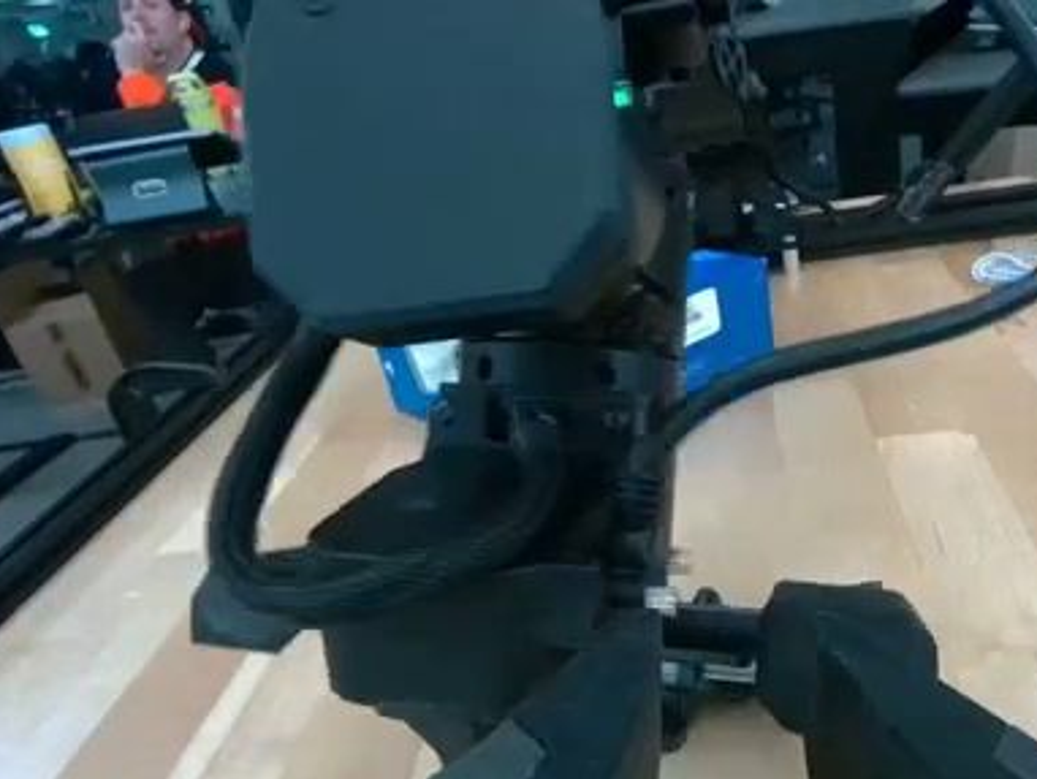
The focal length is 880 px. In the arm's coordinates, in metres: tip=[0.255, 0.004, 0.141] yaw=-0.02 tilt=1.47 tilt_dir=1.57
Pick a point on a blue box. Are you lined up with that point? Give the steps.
Blue box: pixel (731, 335)
Spot straight below the gripper: below the image
Gap right in the image ≈ 0.023 m
Gap up in the image ≈ 0.415 m
Image right, in the arm's axes = (cos(yaw), sin(yaw)) = (cos(-0.02), sin(-0.02)) = (1.000, -0.020)
Image up, in the arm's axes = (-sin(yaw), cos(yaw)) = (0.020, 1.000)
Move = gap right × image right + gap up × image up = 0.023 × (1.000, -0.020) + 0.415 × (0.020, 1.000) = (0.031, 0.415) m
Goal = tip + move = (0.255, 0.004) + (0.031, 0.415) = (0.286, 0.419) m
Distance to move = √(0.031² + 0.415²) = 0.416 m
Lined up (within 0.02 m)? 0.416 ≥ 0.02, so no
